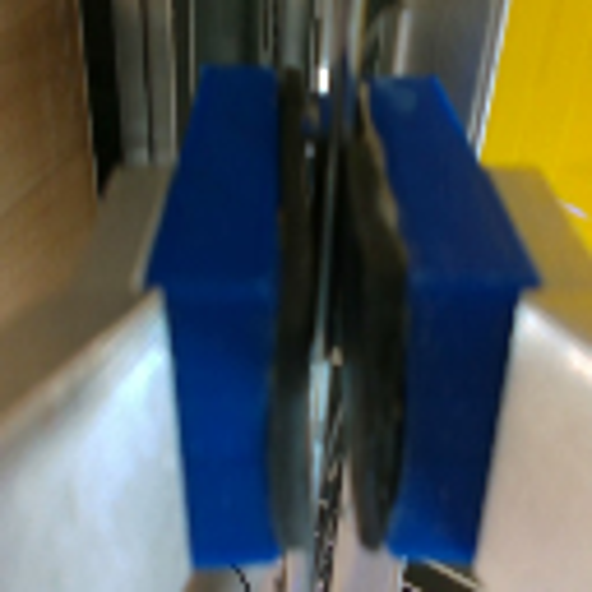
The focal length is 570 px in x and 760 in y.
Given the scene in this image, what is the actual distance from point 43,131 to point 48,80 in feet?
0.040

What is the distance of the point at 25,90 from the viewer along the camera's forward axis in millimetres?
175

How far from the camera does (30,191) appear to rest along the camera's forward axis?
0.184m

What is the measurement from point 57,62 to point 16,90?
0.063 ft

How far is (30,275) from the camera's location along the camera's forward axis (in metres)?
0.190

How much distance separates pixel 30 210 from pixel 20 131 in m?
0.019

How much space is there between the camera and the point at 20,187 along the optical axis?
18.0 cm

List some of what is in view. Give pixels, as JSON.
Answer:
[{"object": "yellow dish", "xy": [548, 94]}]

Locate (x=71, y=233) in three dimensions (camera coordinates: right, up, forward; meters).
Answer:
(-0.081, 0.017, 0.208)

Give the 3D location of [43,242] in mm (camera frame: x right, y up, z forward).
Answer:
(-85, 13, 194)

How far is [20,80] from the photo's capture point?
173 millimetres

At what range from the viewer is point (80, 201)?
0.210 metres

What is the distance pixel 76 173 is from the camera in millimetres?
204

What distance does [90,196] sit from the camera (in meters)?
0.214
